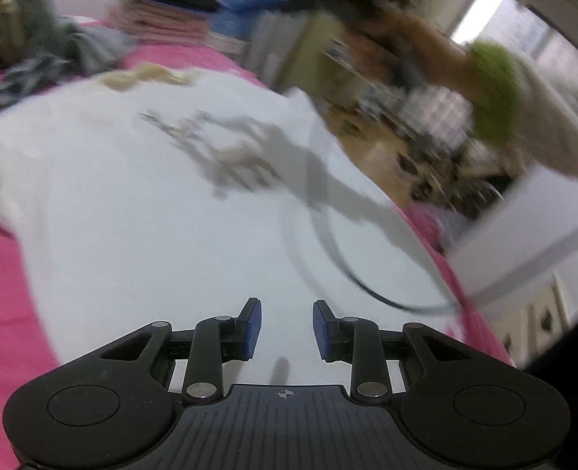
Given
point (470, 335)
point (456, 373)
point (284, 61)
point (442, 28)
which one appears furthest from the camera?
point (442, 28)

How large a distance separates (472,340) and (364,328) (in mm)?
377

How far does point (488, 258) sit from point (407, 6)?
131.2 centimetres

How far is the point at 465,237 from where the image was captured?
128.4 cm

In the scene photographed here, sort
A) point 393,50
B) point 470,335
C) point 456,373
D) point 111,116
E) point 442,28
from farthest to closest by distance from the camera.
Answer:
point 442,28
point 470,335
point 111,116
point 393,50
point 456,373

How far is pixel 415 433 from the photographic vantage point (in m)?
0.047

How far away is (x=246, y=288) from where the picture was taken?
0.242 meters

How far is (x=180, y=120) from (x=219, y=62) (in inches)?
13.58

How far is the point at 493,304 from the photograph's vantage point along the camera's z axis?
118.4cm

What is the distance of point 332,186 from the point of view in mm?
411

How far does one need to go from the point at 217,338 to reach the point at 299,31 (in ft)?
6.016

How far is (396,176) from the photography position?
1999mm

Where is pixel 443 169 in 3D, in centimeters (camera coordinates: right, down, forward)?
(105.4, -44.5, 173.4)

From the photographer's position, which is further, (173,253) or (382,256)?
(382,256)

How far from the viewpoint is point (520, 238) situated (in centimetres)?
100.3

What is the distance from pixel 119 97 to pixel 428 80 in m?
0.389

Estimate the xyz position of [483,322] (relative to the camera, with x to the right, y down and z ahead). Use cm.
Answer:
(32.8, 14.6, 39.0)

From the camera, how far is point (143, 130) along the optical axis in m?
0.308

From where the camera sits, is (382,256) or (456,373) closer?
(456,373)

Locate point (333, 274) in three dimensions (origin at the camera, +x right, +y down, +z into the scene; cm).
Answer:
(4.7, 4.1, 29.8)

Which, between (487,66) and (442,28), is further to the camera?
(442,28)

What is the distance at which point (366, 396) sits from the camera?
0.197 feet

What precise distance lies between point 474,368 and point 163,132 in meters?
0.375
